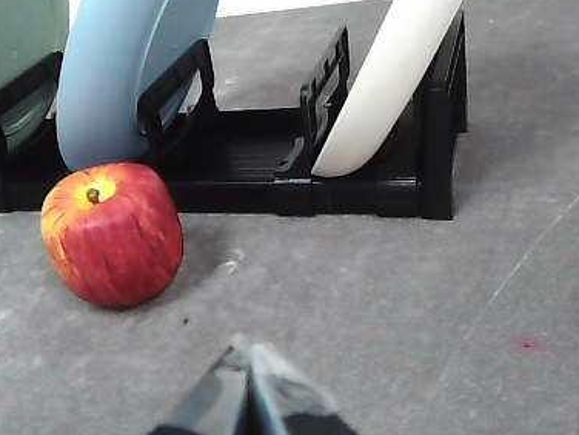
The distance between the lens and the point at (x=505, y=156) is 43.0 centimeters.
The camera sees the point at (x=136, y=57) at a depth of 37.5 centimeters.
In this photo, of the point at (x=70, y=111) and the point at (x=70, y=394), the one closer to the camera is the point at (x=70, y=394).
